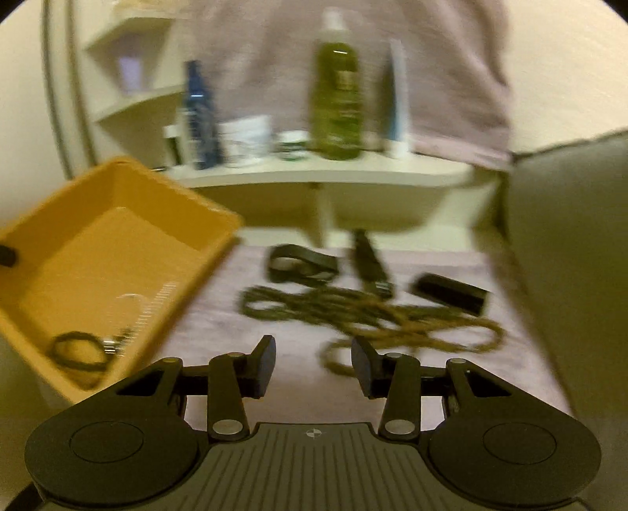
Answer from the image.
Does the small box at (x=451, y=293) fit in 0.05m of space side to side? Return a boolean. True
